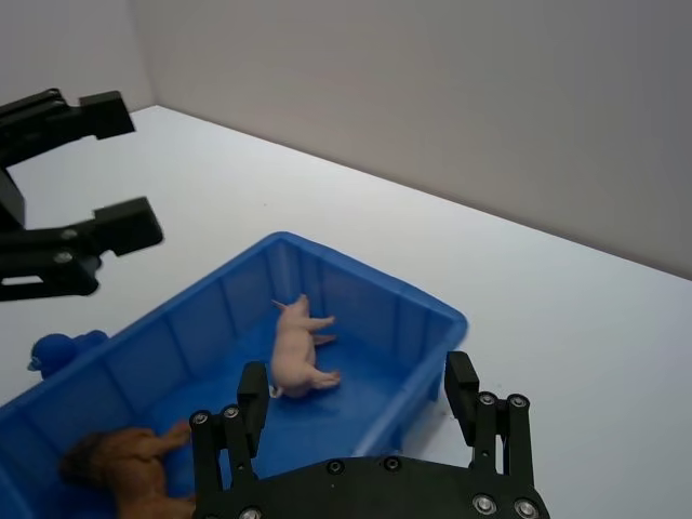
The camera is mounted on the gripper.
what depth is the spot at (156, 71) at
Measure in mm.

The estimated depth of the spot at (156, 71) from the camera is 815 mm.

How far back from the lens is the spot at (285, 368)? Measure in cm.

The spot at (285, 368) has a depth from the camera of 29.9 cm.

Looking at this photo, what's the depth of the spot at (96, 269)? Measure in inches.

The distance between the lens and the spot at (96, 269) is 5.8 in.

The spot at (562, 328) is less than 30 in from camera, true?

yep

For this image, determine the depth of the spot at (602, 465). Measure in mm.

The camera sees the spot at (602, 465) at a depth of 272 mm.

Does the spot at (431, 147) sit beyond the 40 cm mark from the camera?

yep

